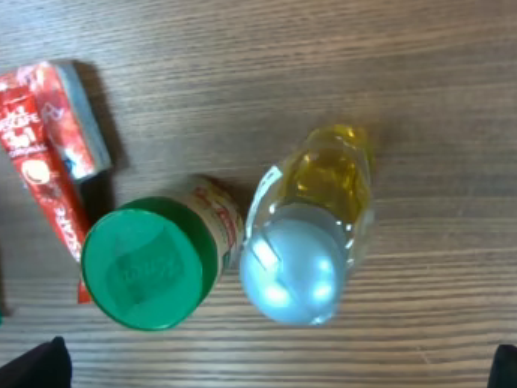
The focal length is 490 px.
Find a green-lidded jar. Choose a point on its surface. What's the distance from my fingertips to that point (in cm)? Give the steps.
Where the fingertips would meet: pixel (277, 367), depth ≈ 9.5 cm
Green-lidded jar: pixel (161, 247), depth ≈ 23.5 cm
Forward = object depth - fingertip depth = 23.5 - 9.5 = 14.0 cm
Right of the fingertips ≈ -5.7 cm
Down from the fingertips ≈ -0.6 cm
Total distance = √(forward² + right² + down²) = √(14.0² + (-5.7)² + (-0.6)²) = 15.1 cm
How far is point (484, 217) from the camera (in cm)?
28.4
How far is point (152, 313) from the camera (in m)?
0.244
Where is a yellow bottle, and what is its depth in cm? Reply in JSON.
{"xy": [310, 213], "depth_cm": 14.6}
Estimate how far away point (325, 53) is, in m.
0.281
